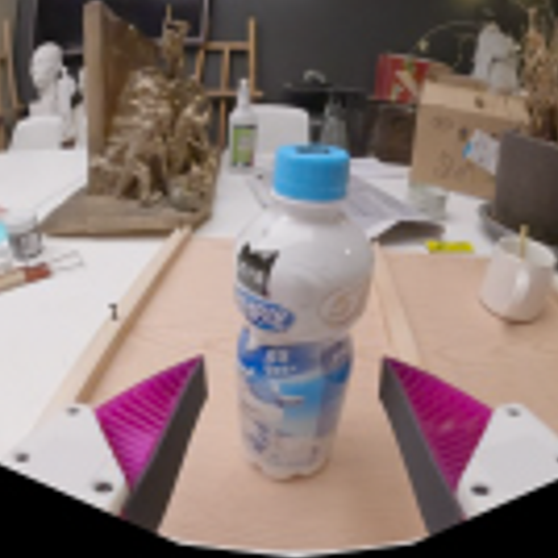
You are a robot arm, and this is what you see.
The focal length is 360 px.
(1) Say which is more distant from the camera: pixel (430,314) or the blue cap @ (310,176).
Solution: pixel (430,314)
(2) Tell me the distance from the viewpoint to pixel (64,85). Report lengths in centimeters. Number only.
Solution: 193.4
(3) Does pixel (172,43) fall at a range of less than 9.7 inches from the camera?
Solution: No
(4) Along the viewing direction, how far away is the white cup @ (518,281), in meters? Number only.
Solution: 0.331
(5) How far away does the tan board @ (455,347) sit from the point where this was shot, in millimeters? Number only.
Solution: 343
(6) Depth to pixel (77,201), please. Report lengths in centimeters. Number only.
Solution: 55.9
